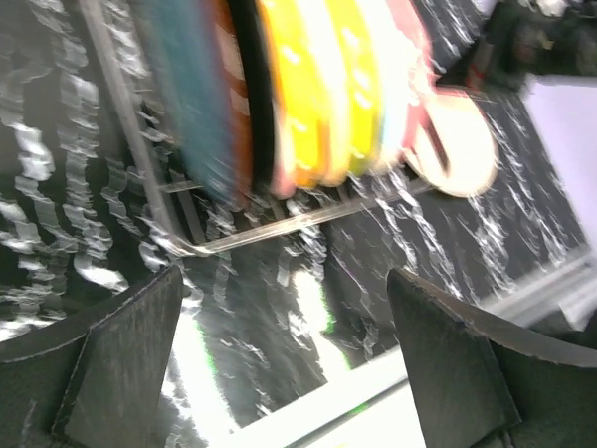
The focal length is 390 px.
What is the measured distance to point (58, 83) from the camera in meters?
0.365

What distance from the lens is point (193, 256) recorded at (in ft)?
1.243

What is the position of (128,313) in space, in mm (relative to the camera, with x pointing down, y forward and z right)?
(22, 96, -42)

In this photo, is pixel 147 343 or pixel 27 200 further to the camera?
pixel 27 200

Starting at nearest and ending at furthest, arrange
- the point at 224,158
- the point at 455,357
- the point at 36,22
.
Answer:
the point at 455,357 → the point at 224,158 → the point at 36,22

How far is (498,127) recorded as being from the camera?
67.3 cm

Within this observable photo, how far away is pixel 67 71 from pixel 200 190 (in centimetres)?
17.2

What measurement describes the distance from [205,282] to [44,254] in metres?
0.140

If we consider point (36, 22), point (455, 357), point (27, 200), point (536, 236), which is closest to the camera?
point (455, 357)

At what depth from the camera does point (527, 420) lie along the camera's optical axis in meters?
0.065

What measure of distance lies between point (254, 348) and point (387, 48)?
292 mm

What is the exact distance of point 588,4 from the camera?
32.7cm

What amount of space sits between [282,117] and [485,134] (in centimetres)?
51.2

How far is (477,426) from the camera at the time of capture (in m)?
0.080

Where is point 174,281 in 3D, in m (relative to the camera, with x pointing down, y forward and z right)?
(0.020, 0.135, -0.043)

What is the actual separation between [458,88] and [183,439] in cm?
45.6

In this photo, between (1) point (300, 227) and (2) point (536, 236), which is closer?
(1) point (300, 227)

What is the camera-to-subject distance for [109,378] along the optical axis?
0.086 meters

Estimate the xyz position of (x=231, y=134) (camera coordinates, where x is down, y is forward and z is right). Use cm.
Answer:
(-5.2, 22.7, -3.9)

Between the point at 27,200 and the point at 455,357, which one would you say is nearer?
the point at 455,357

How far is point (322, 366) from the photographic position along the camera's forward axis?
409 millimetres

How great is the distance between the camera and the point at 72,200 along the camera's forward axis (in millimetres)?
344

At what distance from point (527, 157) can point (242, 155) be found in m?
0.632
